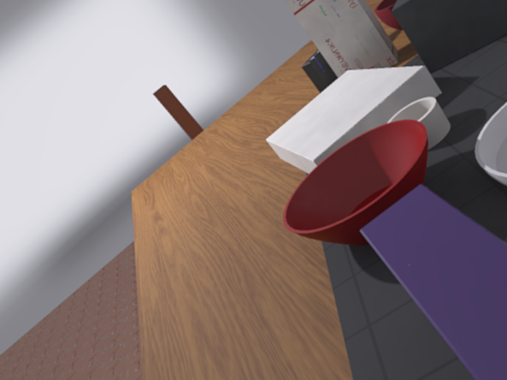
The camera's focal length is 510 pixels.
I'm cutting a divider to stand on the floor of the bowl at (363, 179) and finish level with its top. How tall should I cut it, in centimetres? 3
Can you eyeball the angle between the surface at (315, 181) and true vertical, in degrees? 27
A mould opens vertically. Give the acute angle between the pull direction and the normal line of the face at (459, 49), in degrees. 90
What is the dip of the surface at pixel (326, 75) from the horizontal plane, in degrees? 90
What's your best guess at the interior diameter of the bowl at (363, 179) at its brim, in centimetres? 9
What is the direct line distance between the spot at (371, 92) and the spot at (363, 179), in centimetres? 11
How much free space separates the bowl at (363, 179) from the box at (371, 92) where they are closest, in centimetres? 4
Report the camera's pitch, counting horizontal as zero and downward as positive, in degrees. 17
